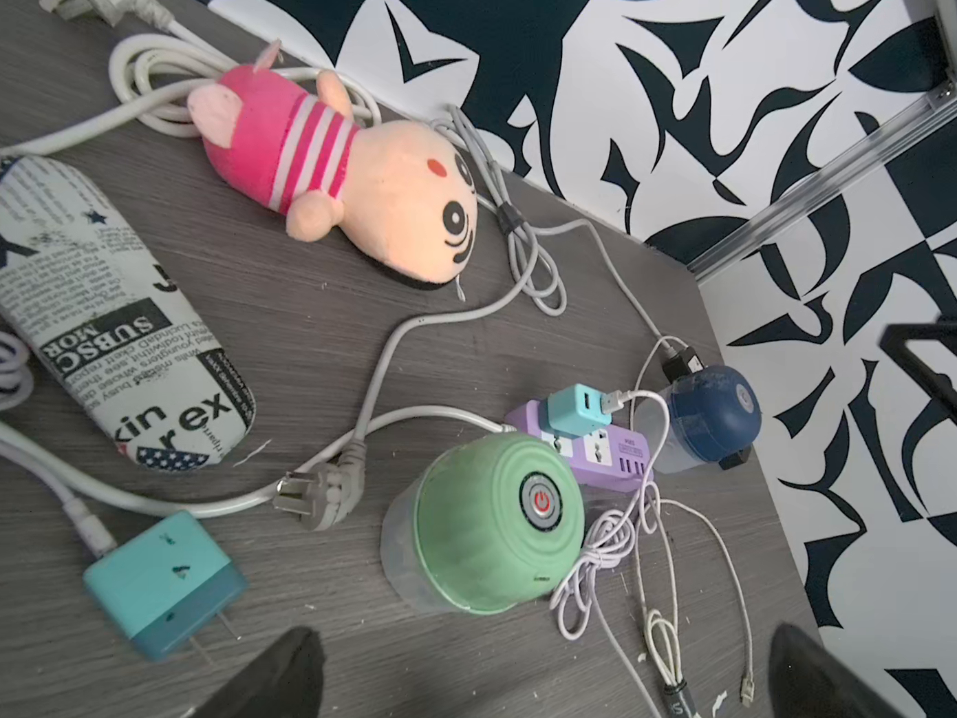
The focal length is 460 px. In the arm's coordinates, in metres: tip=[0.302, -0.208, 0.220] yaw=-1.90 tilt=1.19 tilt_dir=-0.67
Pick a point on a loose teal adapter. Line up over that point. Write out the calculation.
Loose teal adapter: pixel (164, 585)
Going straight down, the gripper lands at: (266, 697)
Error right in the picture ≈ -0.058 m
Error up in the picture ≈ 0.034 m
Picture right, in the arm's axes = (cos(yaw), sin(yaw)) = (cos(-1.90), sin(-1.90)) = (-0.323, -0.946)
Picture up, in the arm's axes = (-sin(yaw), cos(yaw)) = (0.946, -0.323)
Move = error right * picture right + error up * picture up = -0.058 * (-0.323, -0.946) + 0.034 * (0.946, -0.323) = (0.051, 0.044) m
Target = tip + move = (0.302, -0.208) + (0.051, 0.044) = (0.353, -0.164) m
Length of the move = sqrt(0.051^2 + 0.044^2) = 0.067 m
Already lined up (within 0.02 m)? 0.067 >= 0.02, so no
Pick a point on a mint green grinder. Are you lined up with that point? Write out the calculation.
Mint green grinder: pixel (491, 524)
Going straight down, the gripper lands at: (266, 697)
Error right in the picture ≈ 0.050 m
Error up in the picture ≈ 0.061 m
Picture right, in the arm's axes = (cos(yaw), sin(yaw)) = (cos(-1.90), sin(-1.90)) = (-0.323, -0.946)
Picture up, in the arm's axes = (-sin(yaw), cos(yaw)) = (0.946, -0.323)
Move = error right * picture right + error up * picture up = 0.050 * (-0.323, -0.946) + 0.061 * (0.946, -0.323) = (0.042, -0.067) m
Target = tip + move = (0.302, -0.208) + (0.042, -0.067) = (0.344, -0.275) m
Length of the move = sqrt(0.042^2 + (-0.067)^2) = 0.079 m
Lined up (within 0.02 m)? 0.079 >= 0.02, so no
